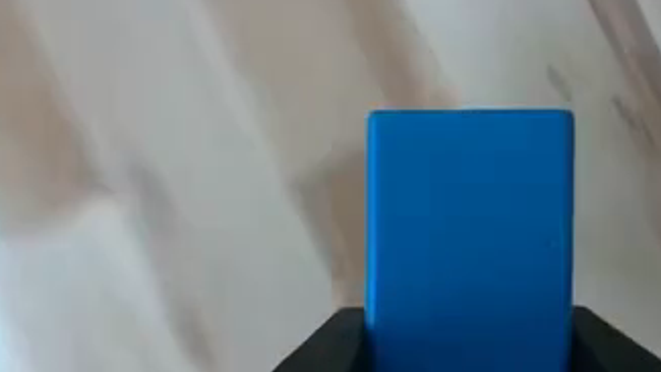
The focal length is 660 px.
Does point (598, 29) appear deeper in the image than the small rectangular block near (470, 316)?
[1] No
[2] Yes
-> 2
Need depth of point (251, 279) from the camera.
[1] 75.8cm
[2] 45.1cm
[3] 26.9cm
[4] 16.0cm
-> 4
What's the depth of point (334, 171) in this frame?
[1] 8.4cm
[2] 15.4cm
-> 2
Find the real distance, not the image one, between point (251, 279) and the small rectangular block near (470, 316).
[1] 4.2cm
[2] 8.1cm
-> 2
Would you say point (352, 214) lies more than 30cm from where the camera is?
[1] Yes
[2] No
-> 2
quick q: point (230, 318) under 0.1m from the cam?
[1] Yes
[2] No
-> 2
